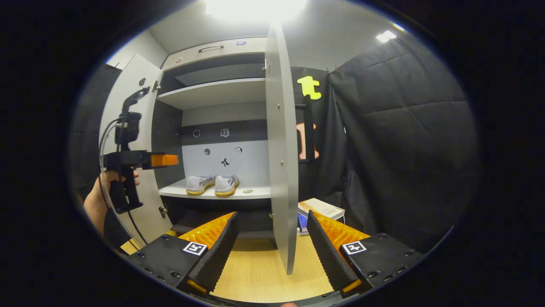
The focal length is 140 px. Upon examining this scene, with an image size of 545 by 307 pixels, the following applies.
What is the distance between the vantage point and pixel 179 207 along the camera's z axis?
520 millimetres

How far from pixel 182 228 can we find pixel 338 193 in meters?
1.13

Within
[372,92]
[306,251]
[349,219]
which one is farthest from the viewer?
[349,219]

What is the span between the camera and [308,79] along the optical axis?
1.03m

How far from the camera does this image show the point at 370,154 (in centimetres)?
71.4

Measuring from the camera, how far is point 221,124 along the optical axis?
67.5 cm

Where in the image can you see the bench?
(259, 268)

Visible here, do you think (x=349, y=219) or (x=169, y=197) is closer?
(x=169, y=197)

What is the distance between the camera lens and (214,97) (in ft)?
1.73

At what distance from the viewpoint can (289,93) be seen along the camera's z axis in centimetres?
16.4

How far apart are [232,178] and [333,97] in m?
1.12

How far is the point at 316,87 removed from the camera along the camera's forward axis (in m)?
1.04

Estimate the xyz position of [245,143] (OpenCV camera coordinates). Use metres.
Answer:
(-0.147, -0.076, 0.707)

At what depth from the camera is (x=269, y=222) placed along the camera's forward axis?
0.53m

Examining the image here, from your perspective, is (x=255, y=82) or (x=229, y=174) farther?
(x=229, y=174)

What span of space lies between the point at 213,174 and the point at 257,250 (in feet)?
1.62

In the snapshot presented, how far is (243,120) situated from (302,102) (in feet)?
1.94

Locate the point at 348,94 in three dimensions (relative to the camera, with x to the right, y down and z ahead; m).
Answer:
(0.584, -0.545, 0.845)
